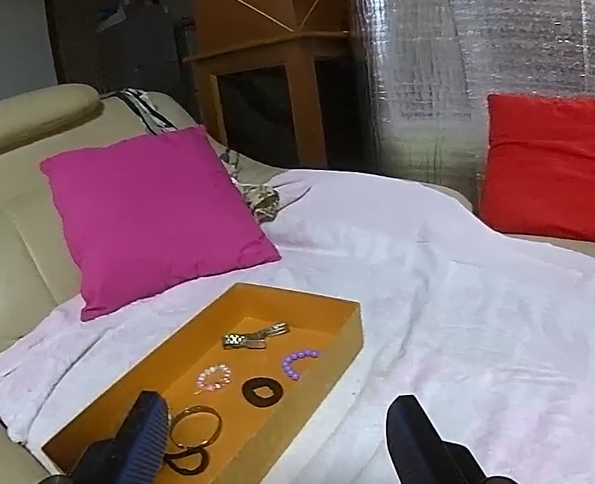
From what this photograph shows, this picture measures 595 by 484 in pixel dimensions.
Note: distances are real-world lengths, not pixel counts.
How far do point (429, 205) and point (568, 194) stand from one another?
34.3cm

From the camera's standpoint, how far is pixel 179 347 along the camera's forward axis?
539 mm

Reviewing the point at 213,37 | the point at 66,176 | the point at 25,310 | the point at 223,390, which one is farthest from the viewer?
the point at 213,37

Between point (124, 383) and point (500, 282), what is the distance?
56.1cm

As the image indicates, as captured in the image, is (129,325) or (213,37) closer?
(129,325)

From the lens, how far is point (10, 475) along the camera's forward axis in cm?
42.9

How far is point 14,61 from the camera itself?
3.475 m

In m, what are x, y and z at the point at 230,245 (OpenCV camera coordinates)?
(-0.124, 0.006, 0.828)

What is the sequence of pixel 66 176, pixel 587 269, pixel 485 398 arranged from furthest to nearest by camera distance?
pixel 66 176 → pixel 587 269 → pixel 485 398

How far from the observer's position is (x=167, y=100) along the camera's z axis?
50.89 inches

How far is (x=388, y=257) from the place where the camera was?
0.802 metres

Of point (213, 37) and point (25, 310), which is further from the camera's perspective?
point (213, 37)

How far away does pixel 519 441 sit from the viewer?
36.1 cm

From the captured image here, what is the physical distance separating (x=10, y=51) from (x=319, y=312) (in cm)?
447.4

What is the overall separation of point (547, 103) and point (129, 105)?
3.685 feet

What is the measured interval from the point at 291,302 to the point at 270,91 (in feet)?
2.725

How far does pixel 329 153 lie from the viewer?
1267 mm

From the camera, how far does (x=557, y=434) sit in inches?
14.09

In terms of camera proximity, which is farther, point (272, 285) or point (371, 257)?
point (371, 257)

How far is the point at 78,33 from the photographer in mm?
3952

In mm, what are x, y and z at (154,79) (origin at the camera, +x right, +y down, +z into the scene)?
(-1455, -1709, 4246)

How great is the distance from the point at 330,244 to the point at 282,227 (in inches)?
4.85

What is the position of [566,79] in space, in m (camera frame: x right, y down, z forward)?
(0.684, -0.424, 0.929)
